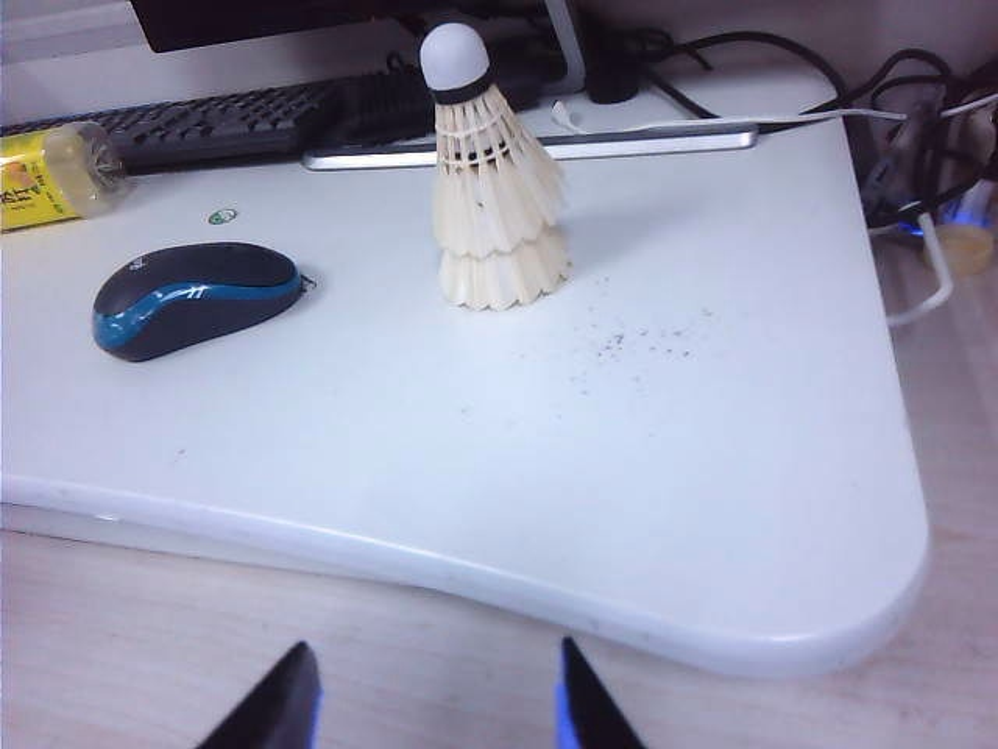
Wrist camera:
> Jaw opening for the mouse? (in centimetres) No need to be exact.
roughly 5 cm
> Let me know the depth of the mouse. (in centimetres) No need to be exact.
roughly 33 cm
